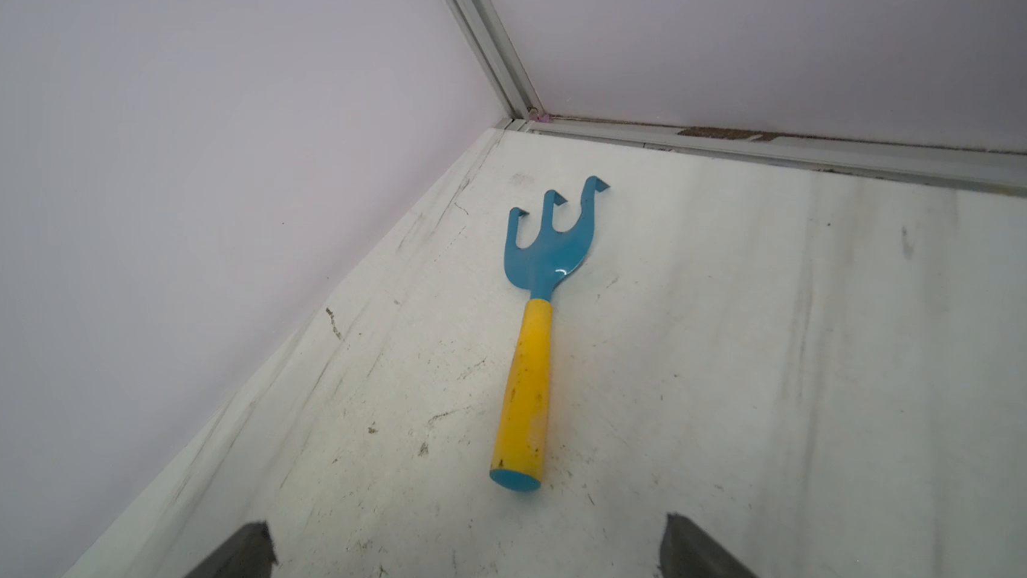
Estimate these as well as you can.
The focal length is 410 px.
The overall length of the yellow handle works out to 0.101 metres.
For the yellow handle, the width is 0.022 metres.
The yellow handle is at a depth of 0.198 metres.
